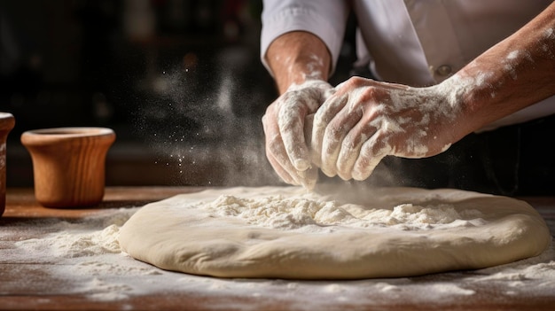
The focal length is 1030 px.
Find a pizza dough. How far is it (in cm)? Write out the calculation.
Location: (332, 232)
Edges: (119, 239), (548, 232)
Apparent size = √((548 − 119)² + (239 − 232)²) = 429 px
Physical size ≈ 35.9 cm
Distance = focal length × physical size / apparent size = 1030 × 35.9 / 429 = 86.2 cm
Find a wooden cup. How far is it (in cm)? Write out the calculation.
Location: (68, 165)
Edges: (68, 206), (69, 128)
Apparent size = √((69 − 68)² + (206 − 128)²) = 78 px
Physical size ≈ 8.3 cm
Distance = focal length × physical size / apparent size = 1030 × 8.3 / 78 = 109.6 cm
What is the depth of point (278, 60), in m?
1.177
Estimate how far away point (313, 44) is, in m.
1.180
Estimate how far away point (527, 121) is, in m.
1.160
